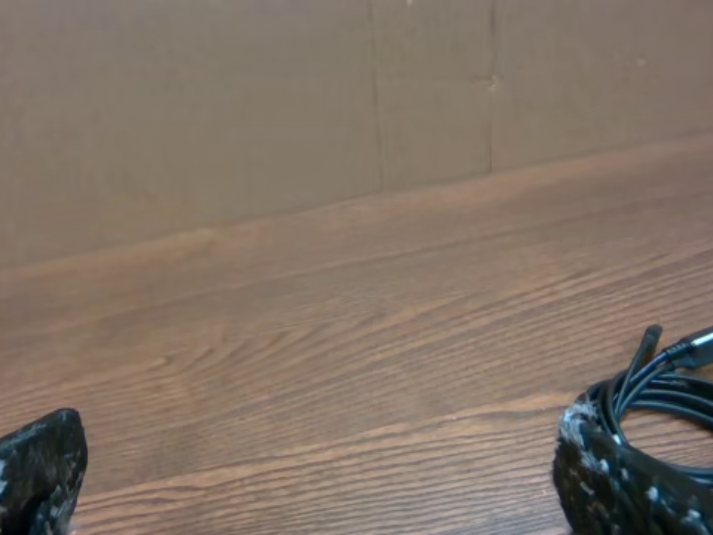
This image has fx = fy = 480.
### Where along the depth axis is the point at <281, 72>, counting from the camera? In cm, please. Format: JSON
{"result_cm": 54.8}

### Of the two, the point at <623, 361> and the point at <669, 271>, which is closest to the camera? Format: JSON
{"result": "point at <623, 361>"}

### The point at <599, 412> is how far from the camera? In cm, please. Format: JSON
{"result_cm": 28.0}

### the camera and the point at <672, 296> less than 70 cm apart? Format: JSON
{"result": true}

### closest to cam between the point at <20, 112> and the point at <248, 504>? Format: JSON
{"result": "point at <248, 504>"}

